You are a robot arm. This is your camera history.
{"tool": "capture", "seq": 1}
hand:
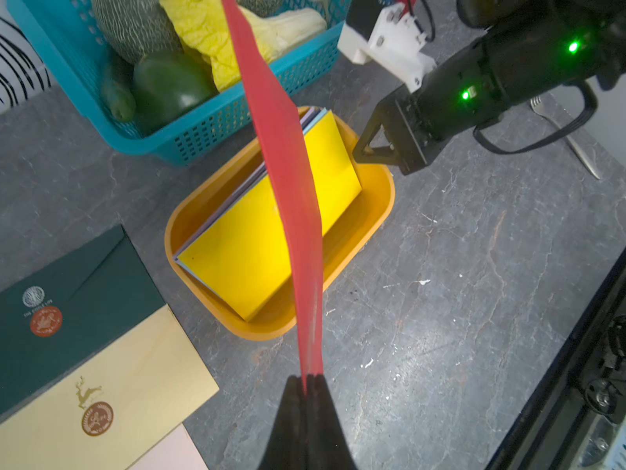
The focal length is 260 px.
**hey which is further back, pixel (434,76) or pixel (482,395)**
pixel (482,395)

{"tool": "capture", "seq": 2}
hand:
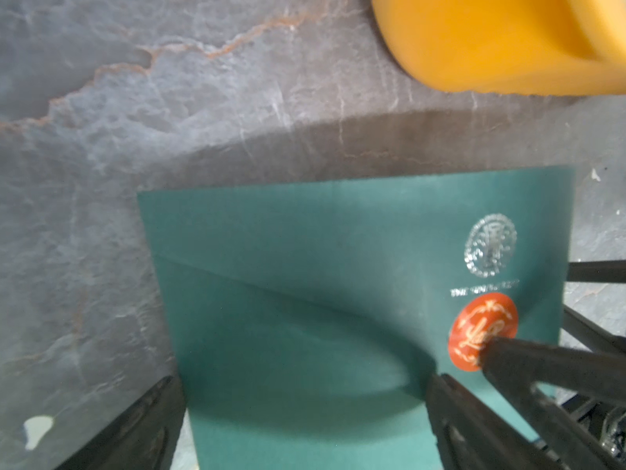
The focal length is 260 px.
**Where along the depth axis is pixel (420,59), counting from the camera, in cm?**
9.8 centimeters

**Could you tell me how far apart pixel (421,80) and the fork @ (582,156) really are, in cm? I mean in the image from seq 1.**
42.8 centimeters

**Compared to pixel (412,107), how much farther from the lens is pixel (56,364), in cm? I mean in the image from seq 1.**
3.7 centimeters

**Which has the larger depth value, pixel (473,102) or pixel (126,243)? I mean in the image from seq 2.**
pixel (473,102)

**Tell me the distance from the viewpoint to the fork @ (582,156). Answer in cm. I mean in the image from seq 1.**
45.8 centimeters

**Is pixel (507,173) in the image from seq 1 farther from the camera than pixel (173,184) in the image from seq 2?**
yes

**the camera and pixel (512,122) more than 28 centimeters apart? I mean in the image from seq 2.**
no

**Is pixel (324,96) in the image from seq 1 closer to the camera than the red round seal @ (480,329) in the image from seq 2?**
no

